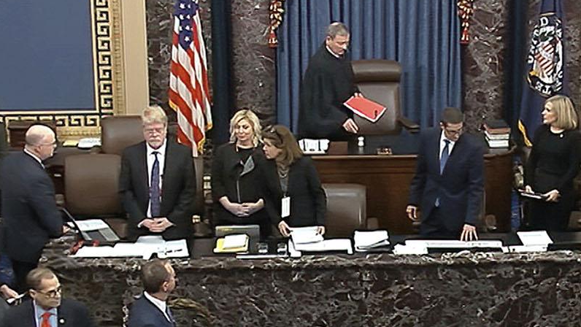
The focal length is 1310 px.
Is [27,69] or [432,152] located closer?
[432,152]

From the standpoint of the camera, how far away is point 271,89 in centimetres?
1140

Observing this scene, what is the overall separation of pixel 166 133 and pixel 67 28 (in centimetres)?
282

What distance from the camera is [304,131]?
34.5ft

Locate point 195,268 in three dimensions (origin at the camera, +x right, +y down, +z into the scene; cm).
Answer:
(-56, 62, 780)

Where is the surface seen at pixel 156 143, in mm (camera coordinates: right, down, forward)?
(-871, -130, 8595)

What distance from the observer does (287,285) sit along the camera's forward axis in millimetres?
7852

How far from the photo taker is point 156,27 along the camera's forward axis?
11159 mm

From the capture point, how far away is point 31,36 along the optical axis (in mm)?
11286

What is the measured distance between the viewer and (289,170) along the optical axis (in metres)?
8.49

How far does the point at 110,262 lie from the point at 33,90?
3.89 m

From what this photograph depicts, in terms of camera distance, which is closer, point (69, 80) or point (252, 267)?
point (252, 267)

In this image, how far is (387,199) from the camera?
10.2m

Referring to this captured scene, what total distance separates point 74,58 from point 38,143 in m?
3.28

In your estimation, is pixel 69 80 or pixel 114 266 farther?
pixel 69 80

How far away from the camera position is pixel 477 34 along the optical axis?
11.4 metres

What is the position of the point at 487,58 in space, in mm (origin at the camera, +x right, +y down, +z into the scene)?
(1730, -922, 11418)

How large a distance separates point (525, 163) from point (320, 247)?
2.64m

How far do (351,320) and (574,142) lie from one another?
91.3 inches

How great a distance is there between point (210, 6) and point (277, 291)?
3.92 metres

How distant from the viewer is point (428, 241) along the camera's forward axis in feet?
26.8
